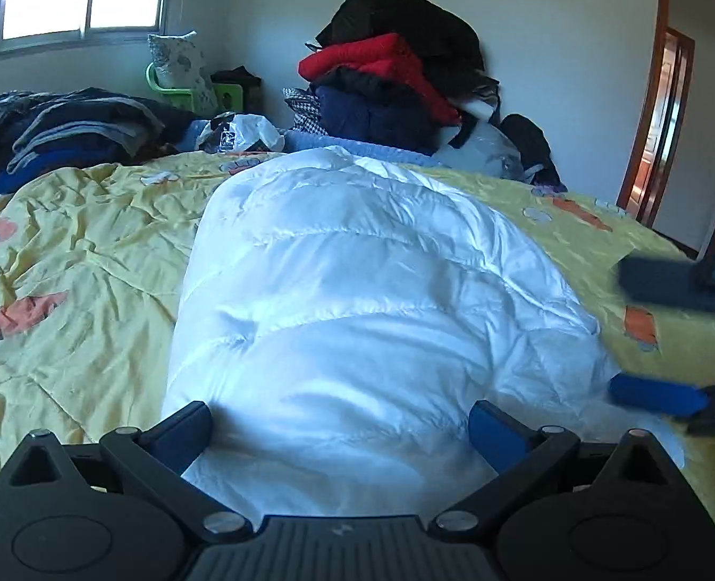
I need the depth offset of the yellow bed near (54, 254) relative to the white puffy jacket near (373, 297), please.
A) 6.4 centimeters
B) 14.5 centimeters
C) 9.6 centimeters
B)
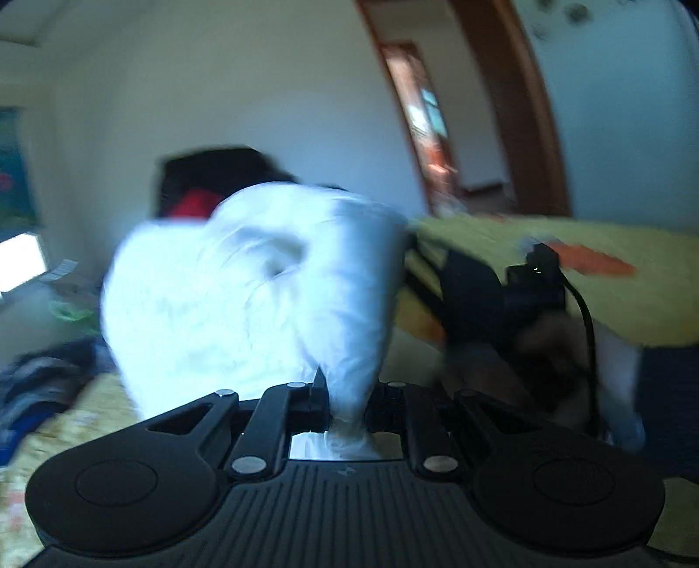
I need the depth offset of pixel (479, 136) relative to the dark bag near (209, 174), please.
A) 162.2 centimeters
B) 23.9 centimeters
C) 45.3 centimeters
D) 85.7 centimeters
A)
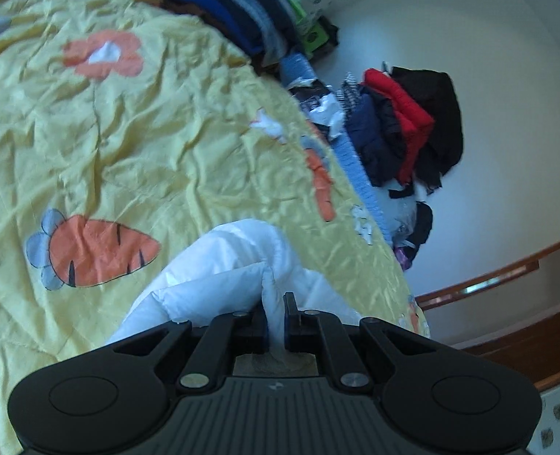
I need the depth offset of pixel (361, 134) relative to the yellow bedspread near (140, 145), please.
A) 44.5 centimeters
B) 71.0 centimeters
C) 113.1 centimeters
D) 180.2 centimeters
C)
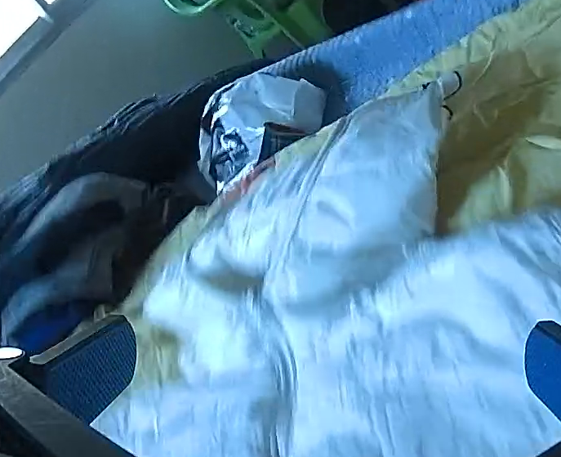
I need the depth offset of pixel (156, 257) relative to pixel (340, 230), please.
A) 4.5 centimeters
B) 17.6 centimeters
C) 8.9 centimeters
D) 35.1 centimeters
D)
